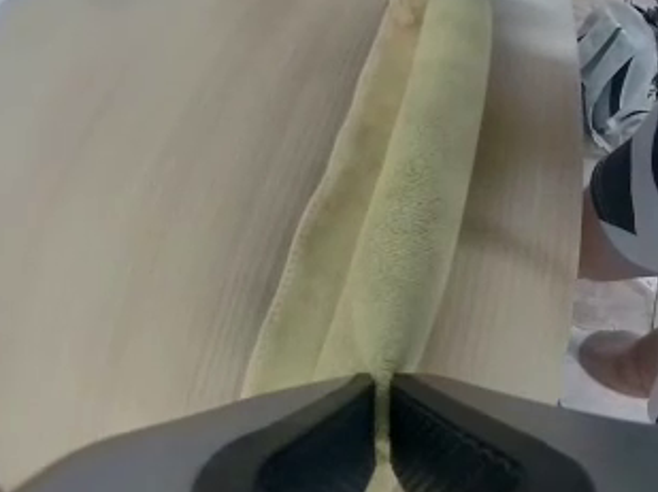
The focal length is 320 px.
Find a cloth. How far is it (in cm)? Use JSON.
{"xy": [318, 309], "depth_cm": 13.9}
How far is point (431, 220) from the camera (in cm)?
13.5
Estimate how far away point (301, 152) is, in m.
0.16
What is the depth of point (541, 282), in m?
0.13
